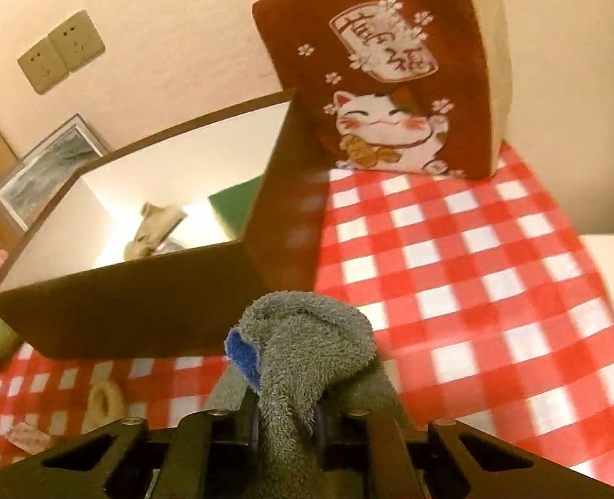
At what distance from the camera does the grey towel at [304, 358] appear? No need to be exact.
0.12 m
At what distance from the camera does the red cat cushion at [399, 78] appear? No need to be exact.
0.34 m
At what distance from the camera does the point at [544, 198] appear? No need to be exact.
0.33 m
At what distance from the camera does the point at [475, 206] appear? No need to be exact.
0.35 m
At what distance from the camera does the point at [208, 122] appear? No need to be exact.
0.43 m
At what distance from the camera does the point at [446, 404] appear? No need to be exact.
0.23 m
